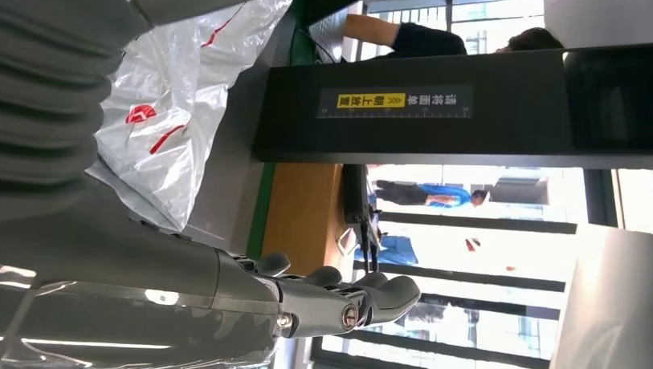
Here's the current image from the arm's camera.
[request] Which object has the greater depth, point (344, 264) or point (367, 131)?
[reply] point (344, 264)
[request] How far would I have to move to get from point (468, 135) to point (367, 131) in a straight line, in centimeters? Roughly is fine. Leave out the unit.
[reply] 12
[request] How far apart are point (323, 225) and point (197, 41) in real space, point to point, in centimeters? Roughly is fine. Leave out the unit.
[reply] 34
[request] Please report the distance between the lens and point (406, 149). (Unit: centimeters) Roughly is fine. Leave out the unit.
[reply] 40
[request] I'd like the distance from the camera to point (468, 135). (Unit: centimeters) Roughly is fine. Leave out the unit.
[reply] 39
